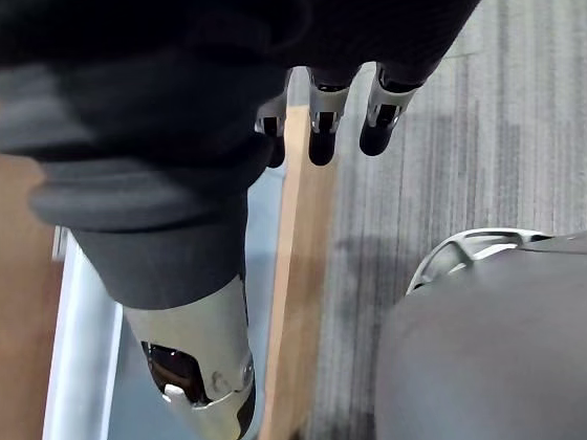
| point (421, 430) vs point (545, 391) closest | Point (545, 391). |
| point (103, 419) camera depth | 0.174 metres. |
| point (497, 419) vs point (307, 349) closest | Point (497, 419). |
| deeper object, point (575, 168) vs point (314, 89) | Point (575, 168). |
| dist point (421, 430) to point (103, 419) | 0.173 metres. |
